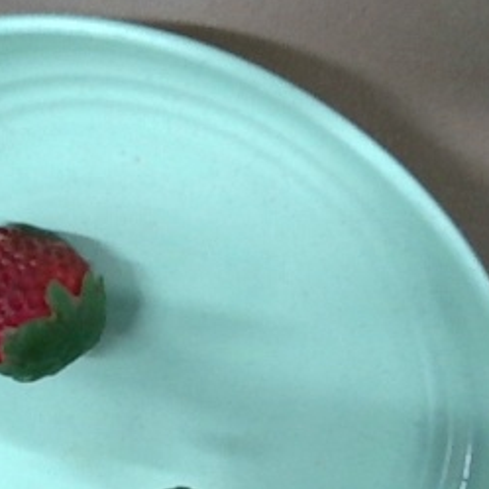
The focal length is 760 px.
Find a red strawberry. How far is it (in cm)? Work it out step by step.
Position in the image: (32, 293)
Edges: (29, 380), (40, 229)
Size in pixels = √((40 - 29)² + (380 - 229)²) = 151 px
Physical size ≈ 3.5 cm
Depth = focal length × physical size / size in pixels = 760 × 3.5 / 151 = 17.6 cm
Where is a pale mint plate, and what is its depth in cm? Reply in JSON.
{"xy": [307, 360], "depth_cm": 18.1}
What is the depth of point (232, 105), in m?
0.151
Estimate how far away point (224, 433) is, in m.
0.197
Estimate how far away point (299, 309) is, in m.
0.176
